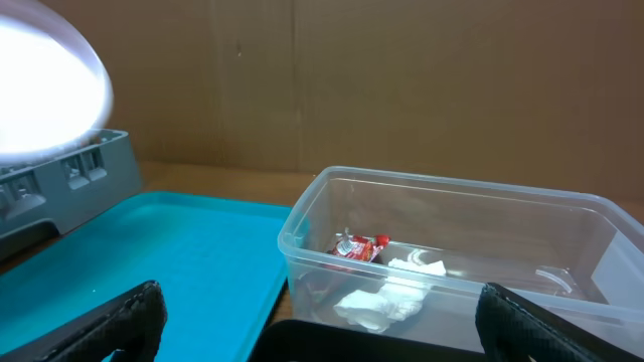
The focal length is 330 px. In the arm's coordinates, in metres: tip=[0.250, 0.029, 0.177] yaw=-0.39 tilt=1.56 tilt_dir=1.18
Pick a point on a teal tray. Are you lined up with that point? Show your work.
Teal tray: pixel (184, 240)
Spot straight below the gripper: below the picture
Gap right in the picture: about -0.178 m
Gap up in the picture: about 0.287 m
Picture right, in the arm's axes = (cos(yaw), sin(yaw)) = (cos(-0.39), sin(-0.39)) = (0.925, -0.380)
Picture up, in the arm's axes = (-sin(yaw), cos(yaw)) = (0.380, 0.925)
Move = gap right * picture right + gap up * picture up = -0.178 * (0.925, -0.380) + 0.287 * (0.380, 0.925) = (-0.056, 0.333) m
Target = tip + move = (0.250, 0.029) + (-0.056, 0.333) = (0.194, 0.362) m
Length of the move = sqrt((-0.056)^2 + 0.333^2) = 0.338 m
Lined up (within 0.02 m)? 0.338 >= 0.02, so no
